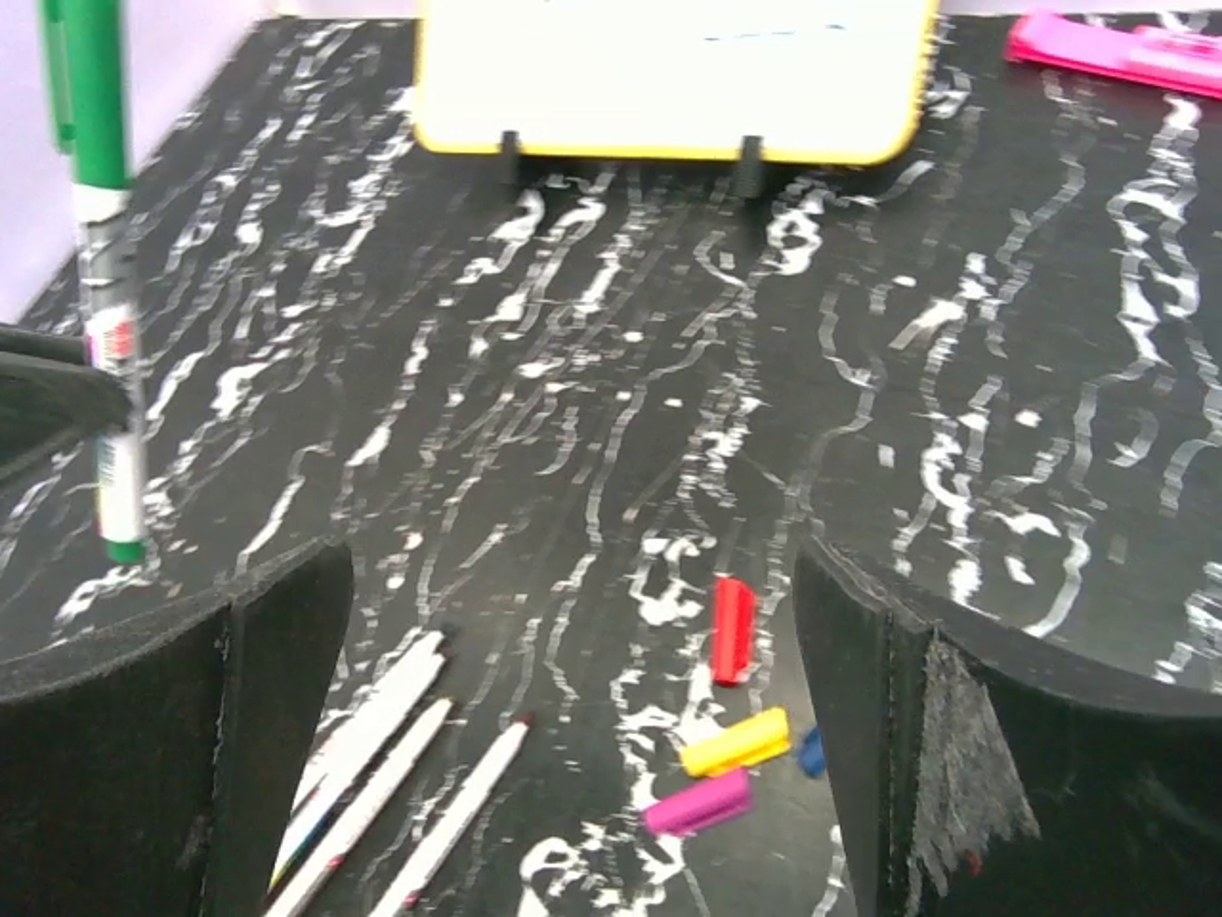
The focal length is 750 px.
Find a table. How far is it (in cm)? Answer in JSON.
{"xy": [1070, 383], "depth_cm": 31.4}
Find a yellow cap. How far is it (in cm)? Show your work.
Pixel: (736, 742)
Endpoints: (686, 771), (789, 725)
Size in pixels = √((789 − 686)² + (771 − 725)²) = 113 px
Physical size ≈ 4.2 cm
Depth = focal length × physical size ÷ size in pixels = 750 × 4.2 ÷ 113 = 27.9 cm
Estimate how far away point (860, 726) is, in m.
0.11
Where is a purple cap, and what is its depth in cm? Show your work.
Pixel: (697, 799)
Endpoints: (646, 826), (750, 786)
Size in pixels = √((750 − 646)² + (826 − 786)²) = 111 px
Physical size ≈ 4.2 cm
Depth = focal length × physical size ÷ size in pixels = 750 × 4.2 ÷ 111 = 28.4 cm
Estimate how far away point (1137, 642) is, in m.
0.27
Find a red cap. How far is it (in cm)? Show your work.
Pixel: (730, 627)
Endpoints: (731, 686), (735, 580)
Size in pixels = √((735 − 731)² + (686 − 580)²) = 106 px
Physical size ≈ 4.2 cm
Depth = focal length × physical size ÷ size in pixels = 750 × 4.2 ÷ 106 = 29.7 cm
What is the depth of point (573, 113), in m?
0.43
